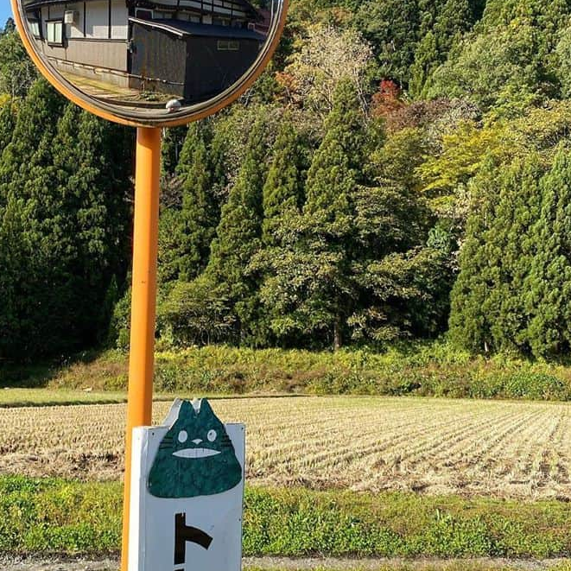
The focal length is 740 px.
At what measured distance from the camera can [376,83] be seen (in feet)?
145

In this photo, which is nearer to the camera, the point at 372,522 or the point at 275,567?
the point at 275,567

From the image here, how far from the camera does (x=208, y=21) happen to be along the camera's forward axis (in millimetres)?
2431

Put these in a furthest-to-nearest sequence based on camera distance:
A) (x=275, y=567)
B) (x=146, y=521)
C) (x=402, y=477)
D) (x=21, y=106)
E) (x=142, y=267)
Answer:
(x=21, y=106) → (x=402, y=477) → (x=275, y=567) → (x=142, y=267) → (x=146, y=521)

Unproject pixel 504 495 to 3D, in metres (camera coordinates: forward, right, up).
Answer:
(10.55, 3.07, -2.96)

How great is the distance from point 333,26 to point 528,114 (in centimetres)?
1778

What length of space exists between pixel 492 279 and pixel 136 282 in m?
25.3

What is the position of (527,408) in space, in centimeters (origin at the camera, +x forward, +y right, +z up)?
(2099, 670, -342)

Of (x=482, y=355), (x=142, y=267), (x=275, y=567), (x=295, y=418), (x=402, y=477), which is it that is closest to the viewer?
(x=142, y=267)

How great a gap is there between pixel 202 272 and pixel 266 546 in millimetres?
22288

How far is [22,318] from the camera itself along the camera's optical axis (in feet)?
89.9

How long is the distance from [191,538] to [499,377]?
2349 centimetres

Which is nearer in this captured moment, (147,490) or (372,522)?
(147,490)

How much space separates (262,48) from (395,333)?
82.1 feet

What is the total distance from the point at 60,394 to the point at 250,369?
686cm

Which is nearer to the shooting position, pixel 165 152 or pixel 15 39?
pixel 165 152

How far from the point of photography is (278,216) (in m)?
28.9

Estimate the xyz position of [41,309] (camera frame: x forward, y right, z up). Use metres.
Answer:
(27.97, -9.36, -0.92)

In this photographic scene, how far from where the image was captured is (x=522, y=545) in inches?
311

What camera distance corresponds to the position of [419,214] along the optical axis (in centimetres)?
2976

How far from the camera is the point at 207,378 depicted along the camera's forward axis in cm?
2532

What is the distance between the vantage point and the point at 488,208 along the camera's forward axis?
27.6 metres

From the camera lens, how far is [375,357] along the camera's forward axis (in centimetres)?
2670
